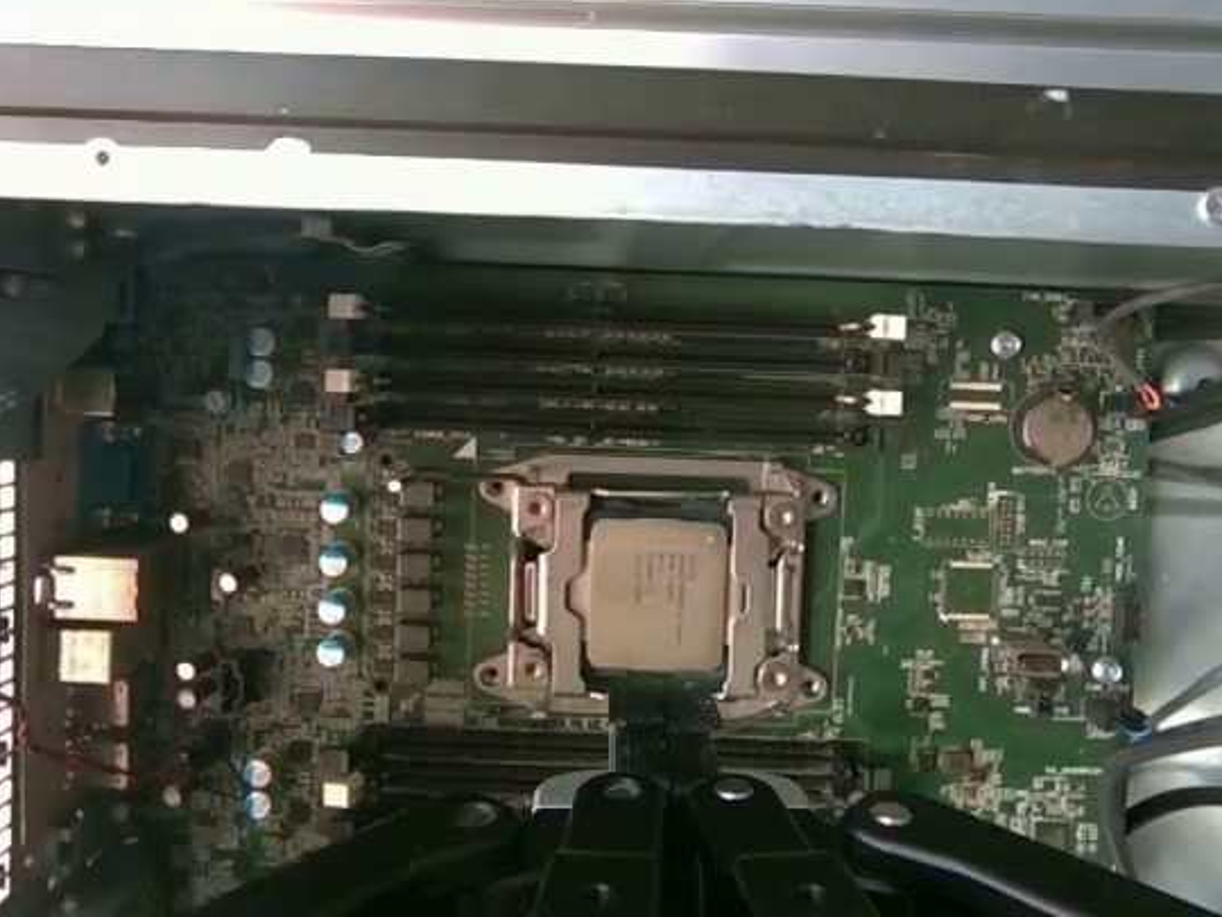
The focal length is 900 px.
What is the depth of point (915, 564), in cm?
26.5
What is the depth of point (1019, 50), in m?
0.28
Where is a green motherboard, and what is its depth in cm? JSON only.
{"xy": [333, 417], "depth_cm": 24.8}
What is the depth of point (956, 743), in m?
0.27
